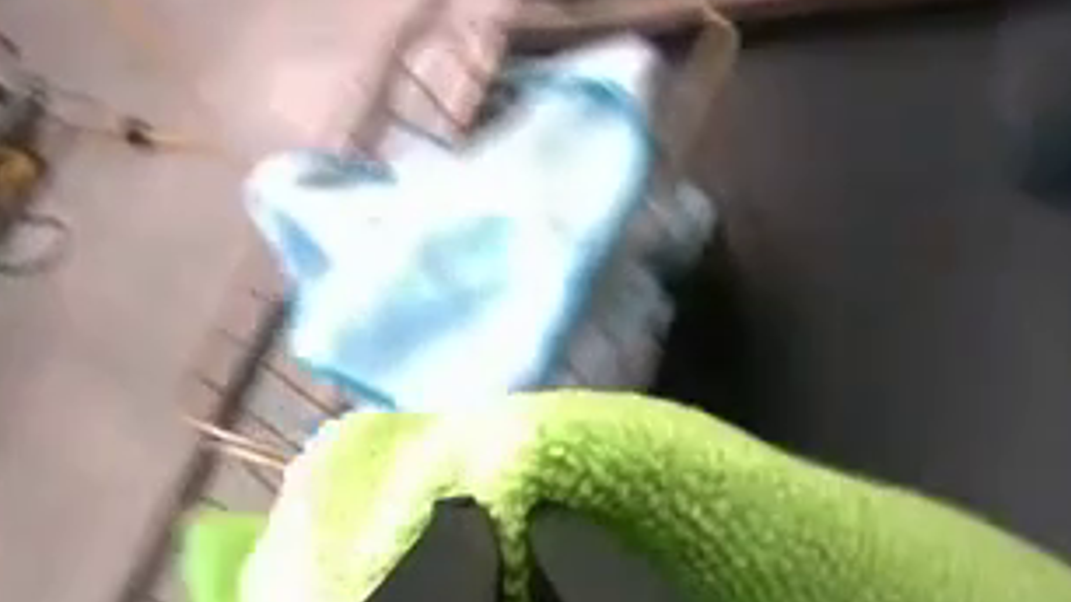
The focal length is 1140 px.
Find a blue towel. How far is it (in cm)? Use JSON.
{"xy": [439, 250], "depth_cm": 54.6}
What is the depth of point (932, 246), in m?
0.559
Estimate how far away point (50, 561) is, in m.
2.165
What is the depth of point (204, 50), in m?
2.950
